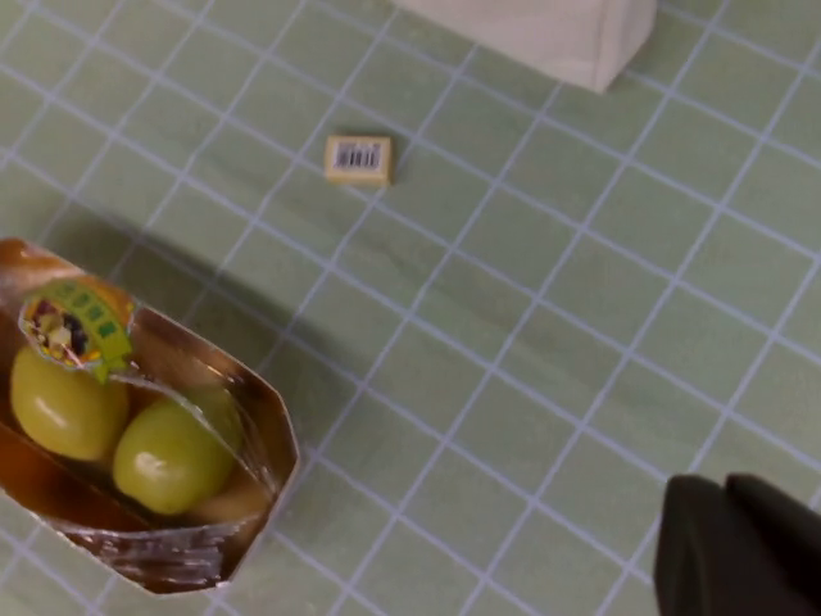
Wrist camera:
> Could a parallel gripper set to 2 cm close around the eraser near (357, 159)?
No
> Give me the range from the camera to the pencil case near (552, 31). Tell me briefly.
The distance between the lens and the pencil case near (552, 31) is 33.4 cm.
> What's the distance to the eraser near (357, 159) from the camera position? Tell me briefly.
The eraser near (357, 159) lies at roughly 39.0 cm from the camera.
